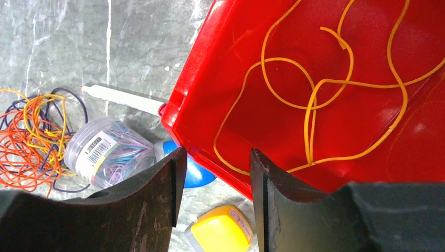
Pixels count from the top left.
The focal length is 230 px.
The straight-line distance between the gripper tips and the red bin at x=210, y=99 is four centimetres.
